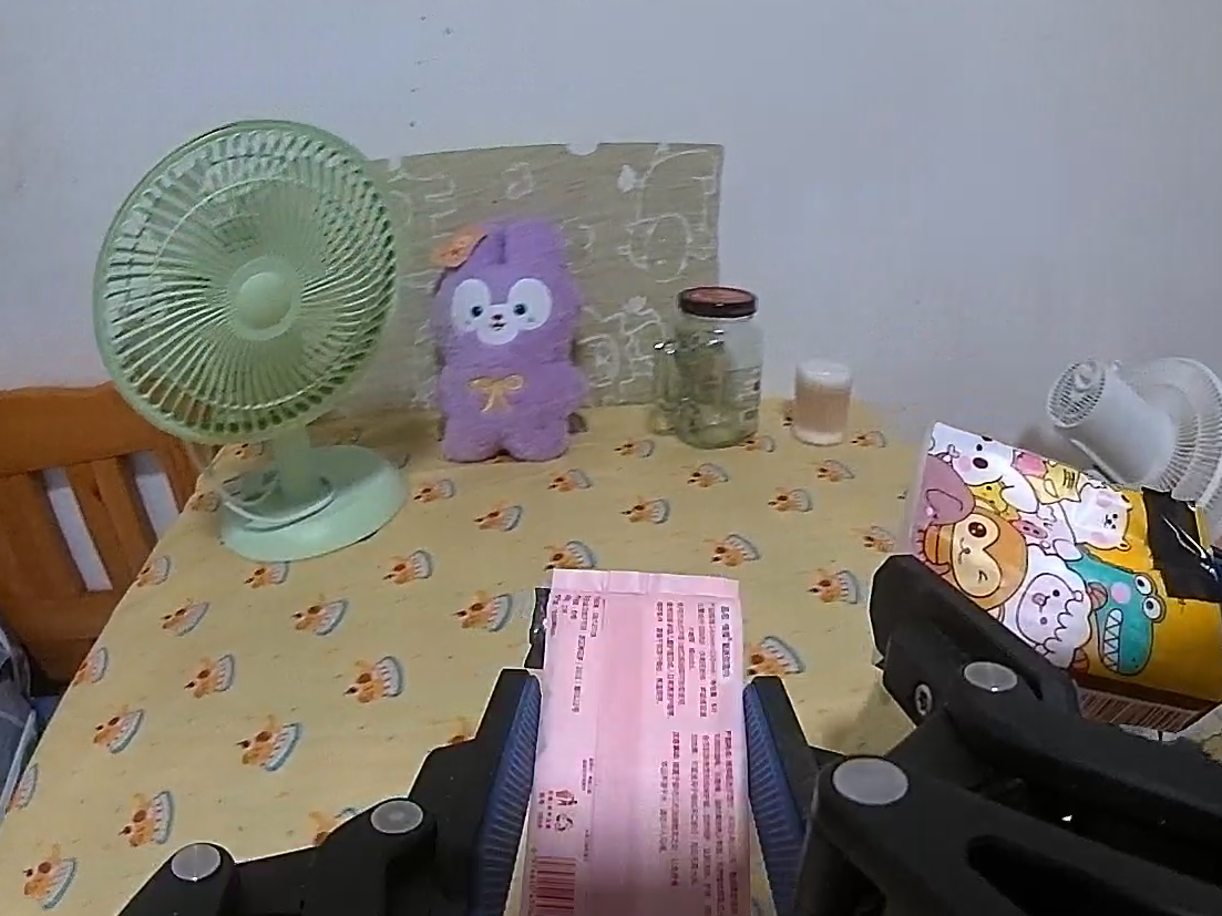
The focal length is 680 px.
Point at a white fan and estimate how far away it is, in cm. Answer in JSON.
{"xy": [1153, 422], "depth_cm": 62.7}
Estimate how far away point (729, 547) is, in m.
0.499
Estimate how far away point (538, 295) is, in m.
0.587
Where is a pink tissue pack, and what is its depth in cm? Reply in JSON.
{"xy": [636, 912], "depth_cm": 9.6}
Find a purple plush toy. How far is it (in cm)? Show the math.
Pixel: (513, 387)
Endpoints: (439, 347), (574, 337)
Apparent size = √((574 - 439)² + (347 - 337)²) = 135 px
Actual size ≈ 12.4 cm
Distance = focal length · actual size / apparent size = 680 · 12.4 / 135 = 62.5 cm
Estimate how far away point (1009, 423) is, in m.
0.817
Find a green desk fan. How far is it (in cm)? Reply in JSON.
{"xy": [242, 287], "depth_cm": 34.4}
